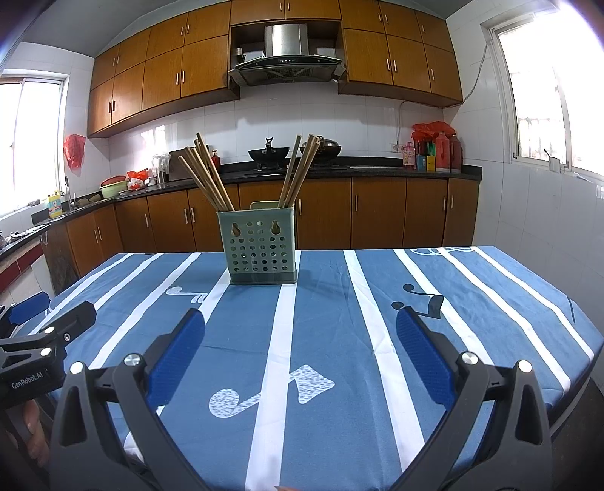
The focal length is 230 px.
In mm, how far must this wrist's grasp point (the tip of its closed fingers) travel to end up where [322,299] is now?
253

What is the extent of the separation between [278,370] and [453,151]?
2141mm

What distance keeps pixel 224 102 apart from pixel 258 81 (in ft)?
1.22

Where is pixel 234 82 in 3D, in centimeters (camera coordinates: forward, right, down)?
(150.0, -54.5, -134.5)

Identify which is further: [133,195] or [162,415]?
[133,195]

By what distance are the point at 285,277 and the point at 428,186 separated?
1.52 metres

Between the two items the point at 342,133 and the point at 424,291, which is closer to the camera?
the point at 424,291

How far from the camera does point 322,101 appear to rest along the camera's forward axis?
176.5 cm

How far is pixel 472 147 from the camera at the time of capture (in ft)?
4.83

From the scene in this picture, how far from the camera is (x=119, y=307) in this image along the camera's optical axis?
333mm

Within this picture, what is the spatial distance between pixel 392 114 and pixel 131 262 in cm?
224.7

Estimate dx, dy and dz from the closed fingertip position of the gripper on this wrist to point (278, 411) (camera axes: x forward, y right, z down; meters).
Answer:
(0.056, -0.023, 0.125)

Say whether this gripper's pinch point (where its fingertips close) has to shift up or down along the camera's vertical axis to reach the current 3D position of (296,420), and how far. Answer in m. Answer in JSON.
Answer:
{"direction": "down", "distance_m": 0.129}

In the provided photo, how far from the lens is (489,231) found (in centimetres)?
142.2

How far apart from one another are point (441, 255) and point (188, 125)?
7.312ft

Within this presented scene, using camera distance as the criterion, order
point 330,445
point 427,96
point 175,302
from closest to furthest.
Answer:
point 330,445
point 175,302
point 427,96

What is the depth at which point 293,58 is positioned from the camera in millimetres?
1253

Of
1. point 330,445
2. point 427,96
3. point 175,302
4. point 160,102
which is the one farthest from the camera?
point 427,96

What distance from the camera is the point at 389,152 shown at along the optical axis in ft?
6.32

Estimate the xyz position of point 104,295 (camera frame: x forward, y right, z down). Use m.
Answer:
(0.361, -0.429, 0.108)

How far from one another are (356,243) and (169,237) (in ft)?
4.59

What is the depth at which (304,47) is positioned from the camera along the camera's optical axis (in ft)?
4.36

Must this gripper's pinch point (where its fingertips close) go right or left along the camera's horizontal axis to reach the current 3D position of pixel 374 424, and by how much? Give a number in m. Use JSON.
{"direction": "right", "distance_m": 0.068}

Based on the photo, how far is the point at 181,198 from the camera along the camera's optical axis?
57.67 inches

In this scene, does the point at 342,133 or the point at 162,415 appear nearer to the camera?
the point at 162,415

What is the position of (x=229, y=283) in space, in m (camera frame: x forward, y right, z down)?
(0.431, -0.138, 0.072)

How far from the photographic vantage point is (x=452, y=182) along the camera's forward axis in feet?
4.83
